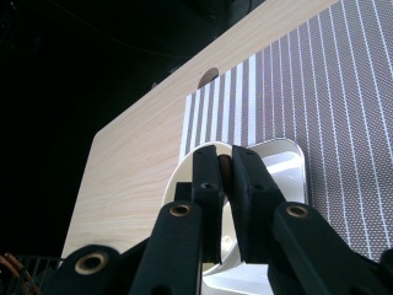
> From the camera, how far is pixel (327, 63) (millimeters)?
Roughly 270 mm
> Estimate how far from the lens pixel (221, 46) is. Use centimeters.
Roughly 44.2 cm
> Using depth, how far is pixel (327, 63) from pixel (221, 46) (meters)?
Roughly 0.211 m
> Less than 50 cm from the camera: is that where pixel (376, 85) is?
Yes
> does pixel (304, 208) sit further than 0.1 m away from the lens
No
